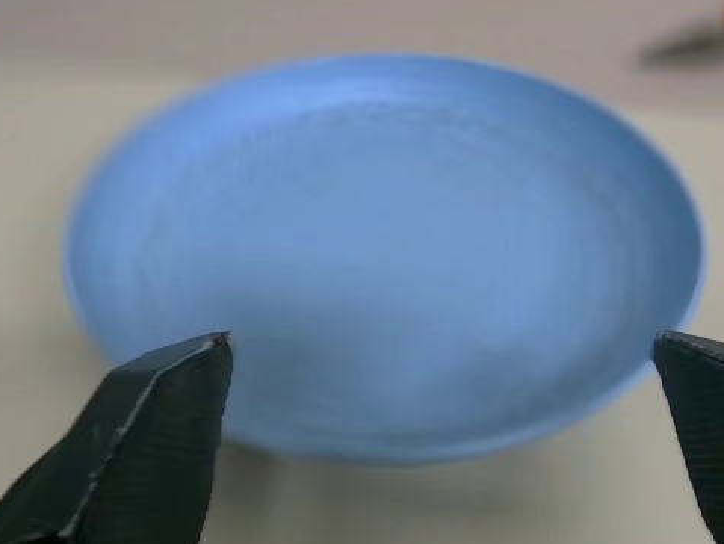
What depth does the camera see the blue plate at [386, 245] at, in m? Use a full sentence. The blue plate at [386, 245] sits 0.202 m from the camera.
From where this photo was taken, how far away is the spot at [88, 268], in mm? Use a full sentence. Seen from the camera, the spot at [88, 268] lies at a depth of 181 mm.
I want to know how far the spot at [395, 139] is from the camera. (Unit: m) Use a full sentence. The distance between the lens and the spot at [395, 139] is 0.243 m.
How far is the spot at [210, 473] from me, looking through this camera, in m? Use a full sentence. The spot at [210, 473] has a depth from the camera of 0.090 m.
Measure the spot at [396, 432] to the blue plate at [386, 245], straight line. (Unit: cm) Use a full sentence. The blue plate at [386, 245] lies at a distance from the spot at [396, 432] of about 7.4 cm.
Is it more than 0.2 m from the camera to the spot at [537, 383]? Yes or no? No.
